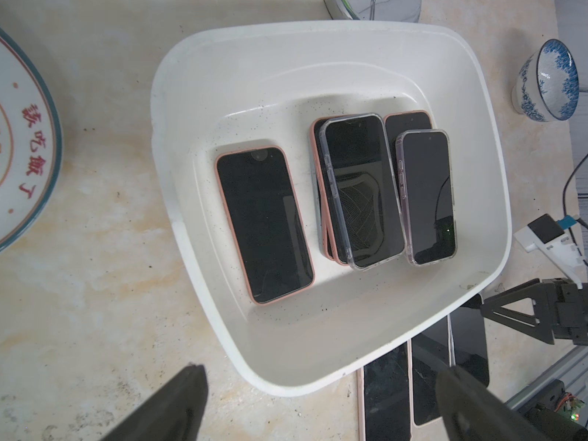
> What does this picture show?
It shows a white plastic tub holding several smartphones on a marbled surface, with more phones lying outside it.
> To grasp the lone pink-cased phone @ (264, 224), what opening width is needed? [centimetres]
7.2 centimeters
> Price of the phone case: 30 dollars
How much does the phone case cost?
The phone case costs 30 dollars.
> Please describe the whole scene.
A white tub with rounded corners sits on a beige marbled surface and holds several dark-screened phones, one lying alone and the others stacked or overlapping. More phones lie outside the tub near a black gripper at the lower right. Part of a plate with red Chinese characters is at the left edge, and a small blue-and-white bowl is at the upper right.
